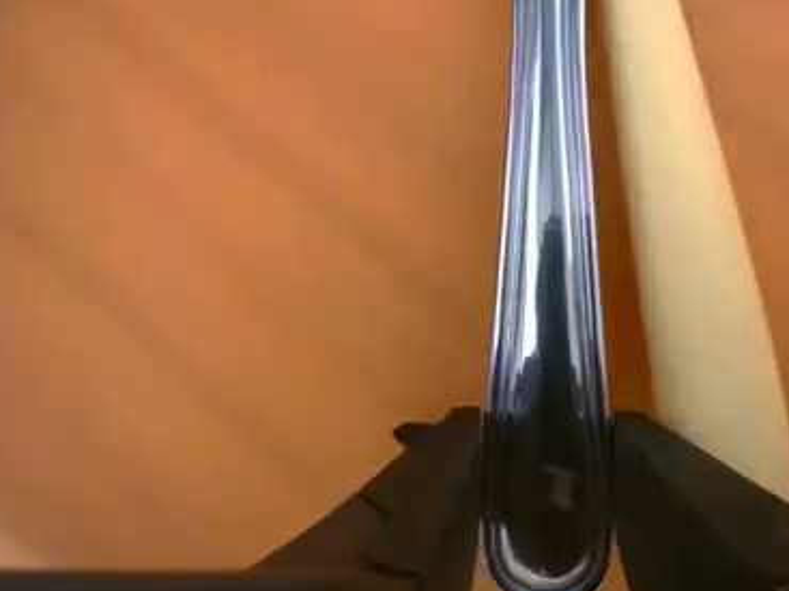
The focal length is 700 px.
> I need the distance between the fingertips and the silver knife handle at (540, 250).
3.0 cm
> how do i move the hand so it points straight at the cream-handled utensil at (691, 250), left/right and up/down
Right by 1.8 cm, up by 3.0 cm
